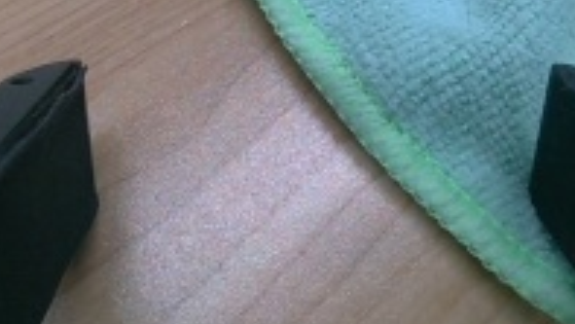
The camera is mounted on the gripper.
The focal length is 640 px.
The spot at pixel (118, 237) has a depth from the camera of 10 cm.
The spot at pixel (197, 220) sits 10 cm from the camera.
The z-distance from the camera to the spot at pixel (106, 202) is 10 cm.
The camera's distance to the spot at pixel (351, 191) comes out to 11 cm.
